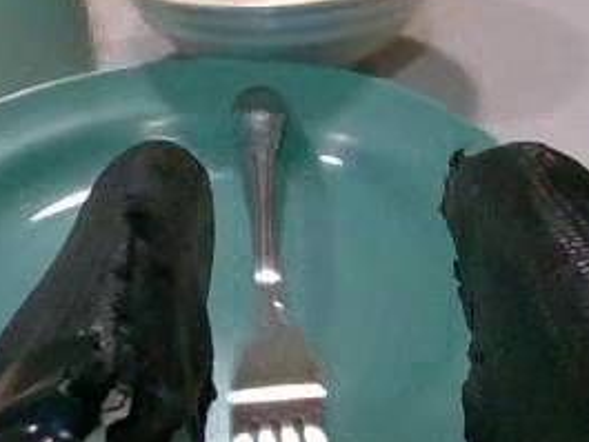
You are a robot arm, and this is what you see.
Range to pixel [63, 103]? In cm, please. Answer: 34 centimetres.
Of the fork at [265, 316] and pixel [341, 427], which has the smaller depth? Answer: Pixel [341, 427].
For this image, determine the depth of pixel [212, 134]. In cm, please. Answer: 34 centimetres.
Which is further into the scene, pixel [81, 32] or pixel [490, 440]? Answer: Pixel [81, 32].
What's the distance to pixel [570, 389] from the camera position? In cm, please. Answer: 7 centimetres.
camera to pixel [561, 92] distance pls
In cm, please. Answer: 39 centimetres.
